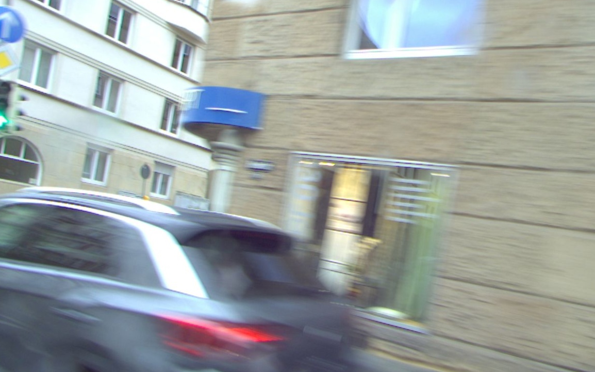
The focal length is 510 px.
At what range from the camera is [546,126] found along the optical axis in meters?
5.73

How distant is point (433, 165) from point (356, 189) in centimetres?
156

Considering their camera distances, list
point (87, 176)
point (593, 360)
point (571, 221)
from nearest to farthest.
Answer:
point (593, 360) < point (571, 221) < point (87, 176)

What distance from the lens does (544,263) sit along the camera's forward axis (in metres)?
5.47

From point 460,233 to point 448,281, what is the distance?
0.58 m

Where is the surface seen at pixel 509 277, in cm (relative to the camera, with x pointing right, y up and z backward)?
(246, -102, -564)

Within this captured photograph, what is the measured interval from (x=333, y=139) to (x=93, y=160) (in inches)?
779

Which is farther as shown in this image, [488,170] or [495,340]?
[488,170]

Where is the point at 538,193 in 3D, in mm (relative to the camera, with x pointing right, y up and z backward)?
(2746, -79, -5599)

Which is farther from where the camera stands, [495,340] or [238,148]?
[238,148]

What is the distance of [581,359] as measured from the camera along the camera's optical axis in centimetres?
508

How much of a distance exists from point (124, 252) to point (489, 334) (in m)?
4.54

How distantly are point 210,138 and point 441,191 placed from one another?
4.01 m

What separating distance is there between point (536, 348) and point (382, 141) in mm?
3168

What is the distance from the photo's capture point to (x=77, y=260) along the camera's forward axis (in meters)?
3.29

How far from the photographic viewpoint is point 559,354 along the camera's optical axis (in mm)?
5194

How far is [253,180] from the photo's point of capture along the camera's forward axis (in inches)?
319

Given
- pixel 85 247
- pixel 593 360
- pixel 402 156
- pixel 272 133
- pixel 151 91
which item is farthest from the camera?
pixel 151 91

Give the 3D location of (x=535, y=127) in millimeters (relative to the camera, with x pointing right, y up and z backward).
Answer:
(2771, 660, -5775)

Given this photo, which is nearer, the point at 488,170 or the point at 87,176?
the point at 488,170

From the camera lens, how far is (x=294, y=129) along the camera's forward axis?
7.74 m

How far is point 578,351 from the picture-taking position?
5097 mm

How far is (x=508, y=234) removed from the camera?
5721mm
